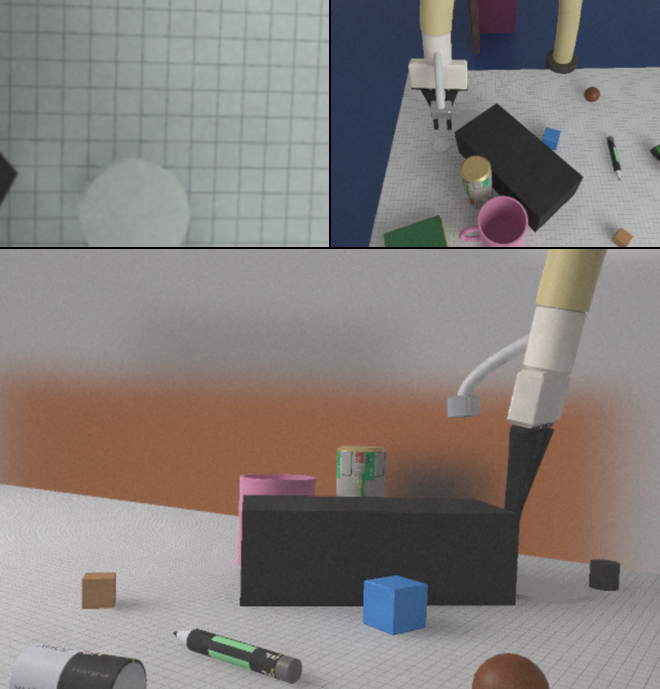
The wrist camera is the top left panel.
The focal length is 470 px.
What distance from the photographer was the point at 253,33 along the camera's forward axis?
180mm

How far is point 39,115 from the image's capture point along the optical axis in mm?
161

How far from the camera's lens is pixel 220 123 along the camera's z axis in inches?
6.98

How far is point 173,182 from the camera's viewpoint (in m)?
0.161
